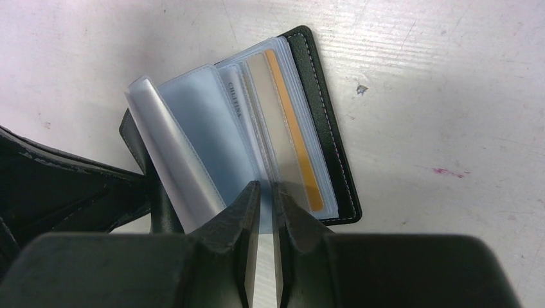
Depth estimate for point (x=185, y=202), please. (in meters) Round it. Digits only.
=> 0.17
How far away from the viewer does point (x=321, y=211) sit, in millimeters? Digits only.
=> 154
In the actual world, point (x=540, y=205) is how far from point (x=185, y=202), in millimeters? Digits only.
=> 173
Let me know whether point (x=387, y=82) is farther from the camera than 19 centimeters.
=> No
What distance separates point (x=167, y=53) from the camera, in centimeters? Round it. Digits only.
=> 18
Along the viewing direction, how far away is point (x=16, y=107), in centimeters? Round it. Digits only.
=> 25
